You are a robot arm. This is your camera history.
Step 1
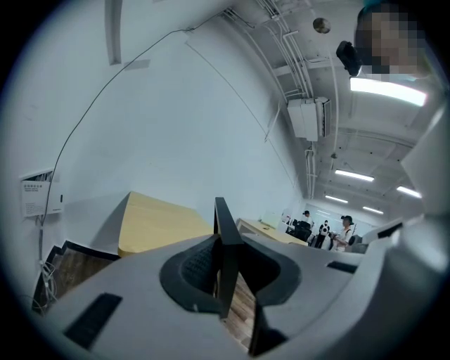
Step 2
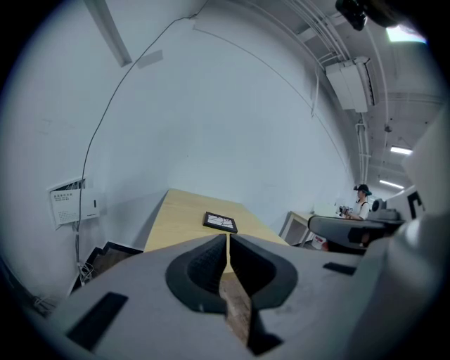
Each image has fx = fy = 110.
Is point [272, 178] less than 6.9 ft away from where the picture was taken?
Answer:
Yep.
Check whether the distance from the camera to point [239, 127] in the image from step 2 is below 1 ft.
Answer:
Nope.
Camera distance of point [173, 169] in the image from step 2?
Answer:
Close to 2.2 ft.
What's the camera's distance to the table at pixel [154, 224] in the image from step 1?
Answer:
That's 1.5 ft.
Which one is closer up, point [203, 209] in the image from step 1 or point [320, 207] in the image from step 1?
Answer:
The closer one is point [203, 209] in the image from step 1.
